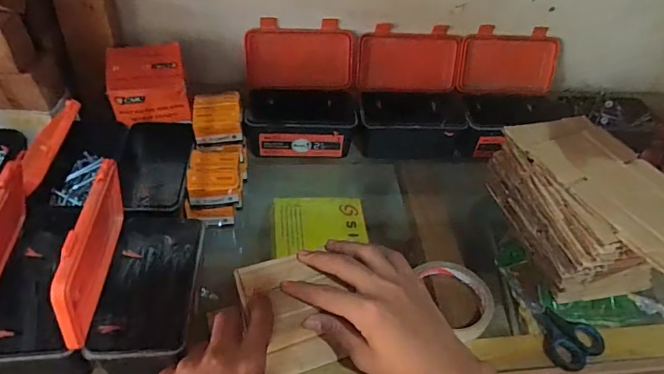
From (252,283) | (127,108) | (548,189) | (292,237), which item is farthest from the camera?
(292,237)

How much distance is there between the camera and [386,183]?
32.52 inches

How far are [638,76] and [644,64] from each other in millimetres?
21

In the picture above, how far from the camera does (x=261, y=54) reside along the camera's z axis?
0.642m

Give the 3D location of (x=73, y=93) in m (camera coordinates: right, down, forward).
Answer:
(-0.320, -0.116, 0.600)

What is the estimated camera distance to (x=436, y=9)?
62.9 cm

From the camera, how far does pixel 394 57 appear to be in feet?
2.173

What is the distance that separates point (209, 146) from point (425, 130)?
0.292 metres

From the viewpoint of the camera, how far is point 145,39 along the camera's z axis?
24.90 inches

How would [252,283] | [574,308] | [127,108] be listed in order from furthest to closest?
[574,308]
[127,108]
[252,283]

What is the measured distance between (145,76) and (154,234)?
0.662 ft

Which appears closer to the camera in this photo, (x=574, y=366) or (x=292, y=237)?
(x=574, y=366)

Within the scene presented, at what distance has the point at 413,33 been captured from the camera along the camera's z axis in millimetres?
649

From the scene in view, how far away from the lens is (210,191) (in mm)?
510

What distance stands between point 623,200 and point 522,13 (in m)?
0.310

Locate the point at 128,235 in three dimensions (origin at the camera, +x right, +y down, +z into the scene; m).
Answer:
(-0.198, 0.047, 0.468)

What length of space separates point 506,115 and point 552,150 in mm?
195

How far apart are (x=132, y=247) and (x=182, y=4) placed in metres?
0.316

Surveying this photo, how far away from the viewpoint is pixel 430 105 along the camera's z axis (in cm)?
67.4

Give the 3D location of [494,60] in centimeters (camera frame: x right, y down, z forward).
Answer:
(23.5, -18.2, 67.6)

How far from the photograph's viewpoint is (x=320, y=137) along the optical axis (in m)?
0.617

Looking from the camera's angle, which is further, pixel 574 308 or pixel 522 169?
pixel 574 308

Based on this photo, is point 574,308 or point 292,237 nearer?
point 574,308
